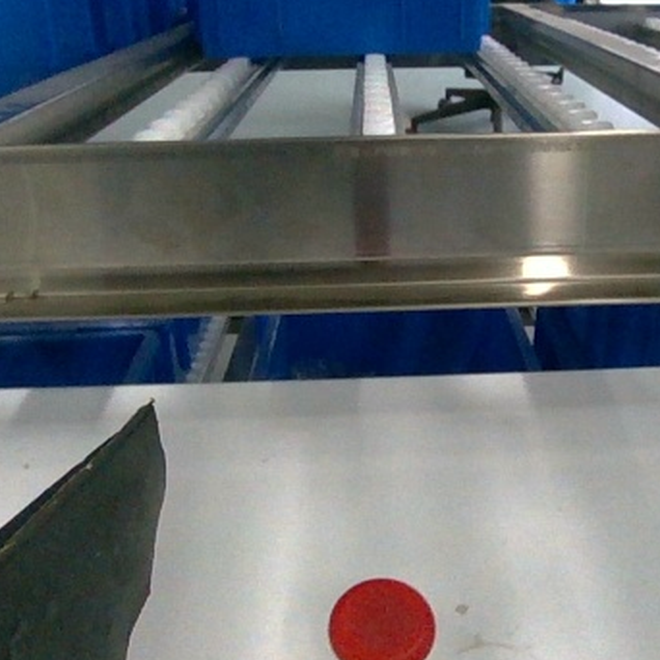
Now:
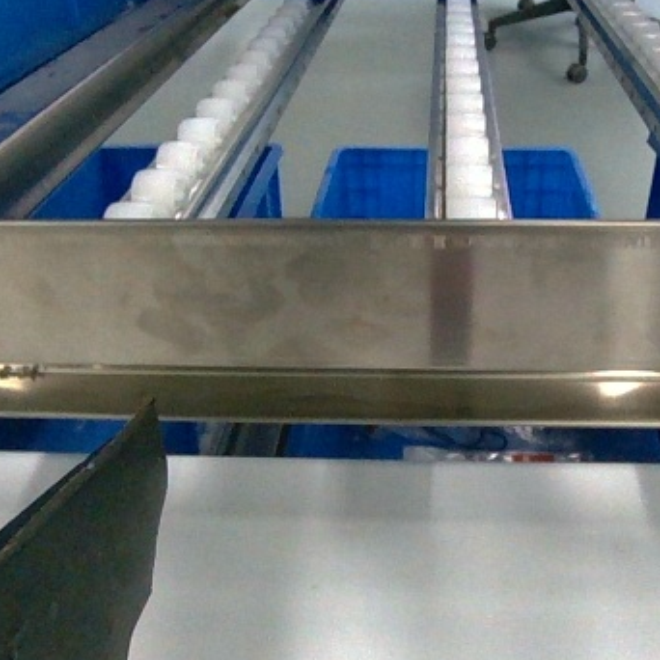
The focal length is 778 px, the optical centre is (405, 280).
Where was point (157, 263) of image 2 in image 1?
[146, 175]
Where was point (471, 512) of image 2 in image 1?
[391, 407]
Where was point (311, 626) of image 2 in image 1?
[263, 484]
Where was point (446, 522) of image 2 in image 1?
[371, 414]
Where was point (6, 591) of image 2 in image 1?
on the gripper
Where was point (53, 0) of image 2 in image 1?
[37, 46]
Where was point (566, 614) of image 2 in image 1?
[466, 466]
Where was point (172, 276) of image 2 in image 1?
[157, 185]
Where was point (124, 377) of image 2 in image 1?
[115, 276]
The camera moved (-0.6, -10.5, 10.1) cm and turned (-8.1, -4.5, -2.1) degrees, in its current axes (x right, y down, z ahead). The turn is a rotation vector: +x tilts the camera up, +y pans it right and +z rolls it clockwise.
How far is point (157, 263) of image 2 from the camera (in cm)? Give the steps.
Match in image 1: (146, 175)
Lens distortion: small
Without the rotation = (146, 175) rotated by (8.1, 4.5, 2.1) degrees = (212, 55)
Disparity in y = 55 - 263 = -208 px
Pixels from centre = 55 - 280 = -225 px
Depth = (focal length * move down - pixels from centre * move ahead) / disparity = (778 * (-10.5) - (-225) * 10.1) / (-208) = (-8169 - (-2272.5)) / (-208) = -5896.5 / (-208) = 28.3 cm
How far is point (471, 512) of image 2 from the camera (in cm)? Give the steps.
Match in image 1: (391, 407)
Lens distortion: small
Without the rotation = (391, 407) rotated by (8.1, 4.5, 2.1) degrees = (449, 297)
Disparity in y = 297 - 512 = -215 px
Pixels from centre = 297 - 280 = 17 px
Depth = (focal length * move down - pixels from centre * move ahead) / disparity = (778 * (-10.5) - 17 * 10.1) / (-215) = (-8169 - 171.7) / (-215) = -8340.7 / (-215) = 38.8 cm
